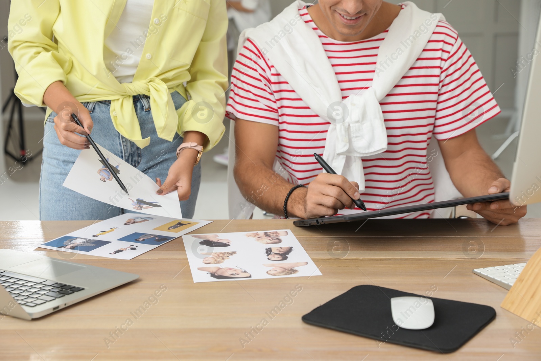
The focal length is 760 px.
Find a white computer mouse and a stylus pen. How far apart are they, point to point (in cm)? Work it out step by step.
White computer mouse: at (412, 312), depth: about 102.5 cm
Stylus pen: at (101, 156), depth: about 135.7 cm
Difference in the image plane: about 54.0 cm
Depth difference = 135.7 - 102.5 = 33.2 cm
Total distance = sqrt(difference in the image plane^2 + depth difference^2) = sqrt(54.0^2 + 33.2^2) = 63.4 cm
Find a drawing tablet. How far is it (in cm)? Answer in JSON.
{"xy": [400, 210], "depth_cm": 125.9}
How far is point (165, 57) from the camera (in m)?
1.58
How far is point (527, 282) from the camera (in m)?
1.06
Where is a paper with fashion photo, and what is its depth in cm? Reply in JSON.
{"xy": [124, 236], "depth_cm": 137.4}
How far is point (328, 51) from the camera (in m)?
1.76
